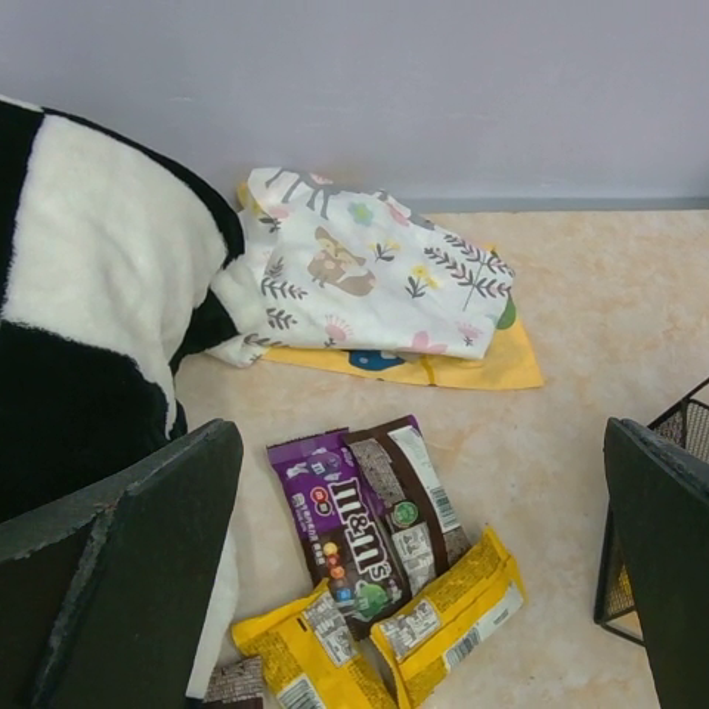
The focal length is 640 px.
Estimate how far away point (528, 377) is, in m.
0.58
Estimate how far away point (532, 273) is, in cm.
65.8
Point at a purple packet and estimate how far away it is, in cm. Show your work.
Position in the image: (334, 502)
Endpoints: (303, 547), (379, 520)
Span in pixels = sqrt((379 - 303)^2 + (547 - 520)^2) = 81 px
Real span: about 5.5 cm
Depth = focal length * real span / span in pixels = 640 * 5.5 / 81 = 43.5 cm
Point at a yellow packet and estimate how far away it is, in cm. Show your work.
Position in the image: (464, 604)
Endpoints: (422, 591), (472, 649)
Span in pixels = sqrt((472 - 422)^2 + (649 - 591)^2) = 77 px
Real span: about 5.0 cm
Depth = focal length * real span / span in pixels = 640 * 5.0 / 77 = 41.6 cm
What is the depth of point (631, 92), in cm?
66.8
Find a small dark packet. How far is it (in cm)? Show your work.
Position in the image: (390, 451)
Endpoints: (386, 511), (441, 487)
Span in pixels = sqrt((441 - 386)^2 + (511 - 487)^2) = 60 px
Real span: about 4.3 cm
Depth = focal length * real span / span in pixels = 640 * 4.3 / 60 = 45.9 cm
